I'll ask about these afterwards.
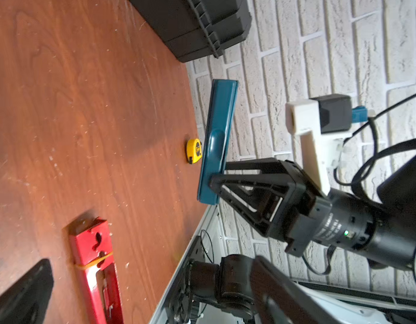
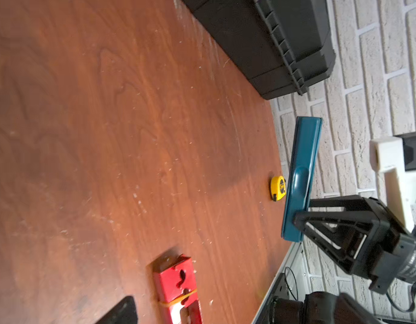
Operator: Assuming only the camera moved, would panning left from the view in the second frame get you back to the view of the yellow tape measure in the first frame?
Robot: no
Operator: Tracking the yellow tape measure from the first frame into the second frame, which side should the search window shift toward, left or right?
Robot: right
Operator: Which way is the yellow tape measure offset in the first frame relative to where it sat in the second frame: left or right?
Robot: left
